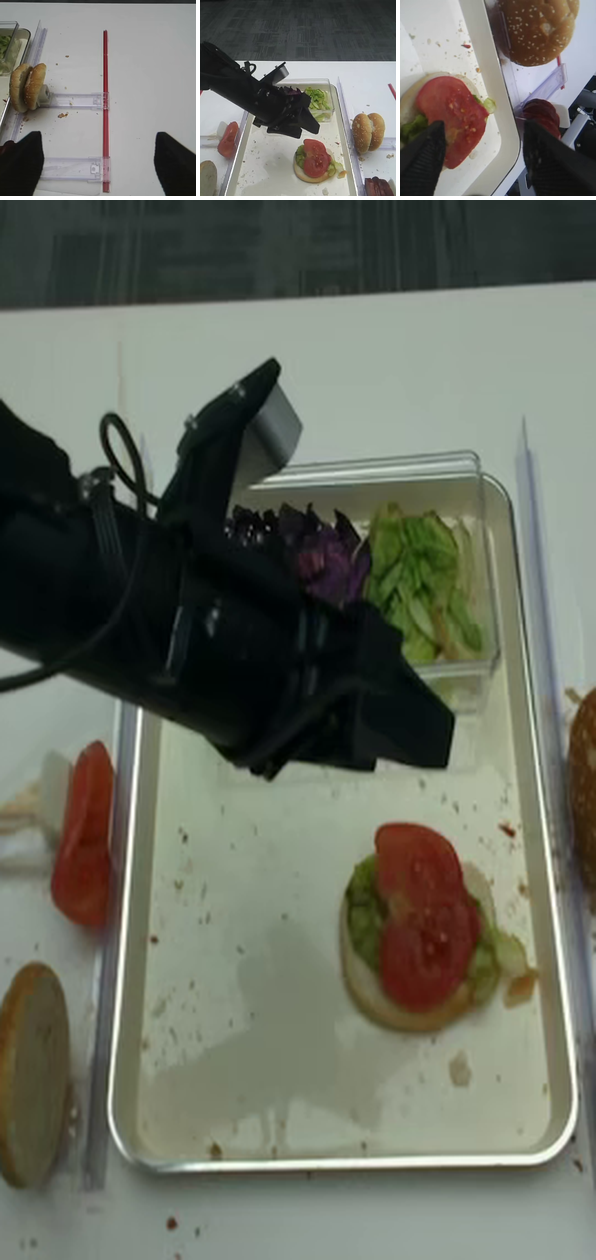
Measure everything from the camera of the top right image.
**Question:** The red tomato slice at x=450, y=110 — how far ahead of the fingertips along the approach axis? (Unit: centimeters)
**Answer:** 4.4 centimeters

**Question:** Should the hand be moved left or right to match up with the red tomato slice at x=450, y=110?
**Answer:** left

